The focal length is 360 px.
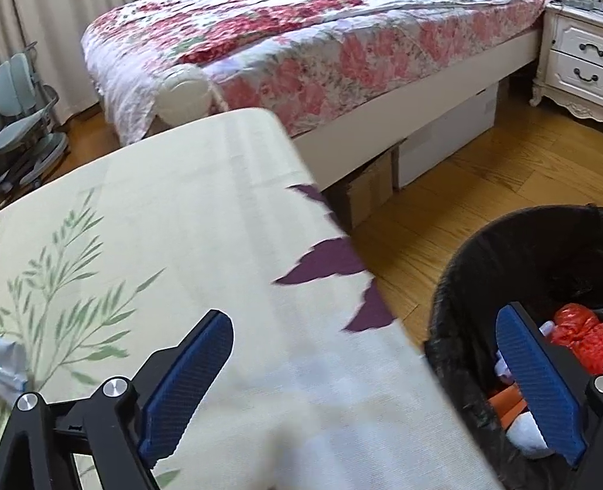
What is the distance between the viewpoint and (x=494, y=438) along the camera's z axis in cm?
19.5

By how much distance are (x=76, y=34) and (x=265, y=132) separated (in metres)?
2.641

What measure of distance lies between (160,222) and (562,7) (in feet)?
5.564

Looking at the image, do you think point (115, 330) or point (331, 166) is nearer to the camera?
point (115, 330)

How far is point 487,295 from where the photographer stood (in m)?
0.258

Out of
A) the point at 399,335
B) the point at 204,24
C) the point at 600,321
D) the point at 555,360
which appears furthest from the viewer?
the point at 204,24

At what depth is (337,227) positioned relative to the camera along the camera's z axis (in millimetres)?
210

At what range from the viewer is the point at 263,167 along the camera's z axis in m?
0.258

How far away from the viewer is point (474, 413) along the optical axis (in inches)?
8.25

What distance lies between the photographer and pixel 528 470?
0.177 metres

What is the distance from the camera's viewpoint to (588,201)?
3.085ft

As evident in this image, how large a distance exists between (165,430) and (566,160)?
5.001 feet

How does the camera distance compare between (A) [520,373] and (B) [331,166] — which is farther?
(B) [331,166]

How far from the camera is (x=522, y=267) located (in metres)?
0.280

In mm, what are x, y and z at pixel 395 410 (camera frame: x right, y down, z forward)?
(36, 68, 132)

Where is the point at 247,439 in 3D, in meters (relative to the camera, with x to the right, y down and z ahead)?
(-0.024, 0.079, 0.131)

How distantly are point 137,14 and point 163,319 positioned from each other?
184.4 centimetres

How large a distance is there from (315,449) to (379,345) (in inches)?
2.15

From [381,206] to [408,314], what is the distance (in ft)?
1.301

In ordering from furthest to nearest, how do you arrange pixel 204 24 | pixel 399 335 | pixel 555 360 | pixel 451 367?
pixel 204 24 → pixel 451 367 → pixel 399 335 → pixel 555 360

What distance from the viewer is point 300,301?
0.174m

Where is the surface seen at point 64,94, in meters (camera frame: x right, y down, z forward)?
(-1.827, -1.038, 2.088)

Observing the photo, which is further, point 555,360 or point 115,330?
point 115,330
